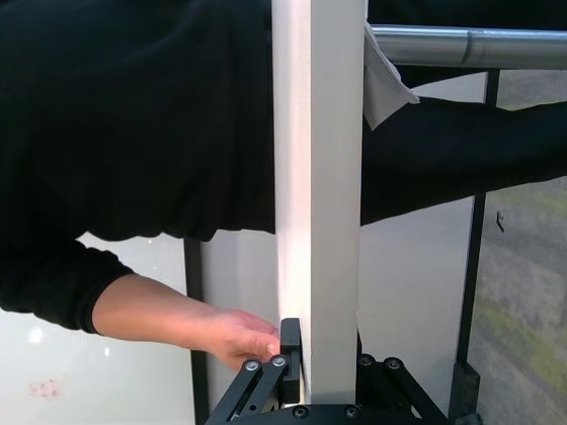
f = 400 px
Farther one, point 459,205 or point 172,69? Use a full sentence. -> Of point 459,205 and point 172,69, the more remote from the camera is point 459,205.
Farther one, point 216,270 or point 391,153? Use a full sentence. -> Of point 216,270 and point 391,153, the more remote from the camera is point 216,270.
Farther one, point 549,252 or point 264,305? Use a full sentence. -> Of point 549,252 and point 264,305, the more remote from the camera is point 264,305.
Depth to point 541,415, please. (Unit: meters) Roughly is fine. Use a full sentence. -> Point 541,415 sits 1.09 metres from the camera.
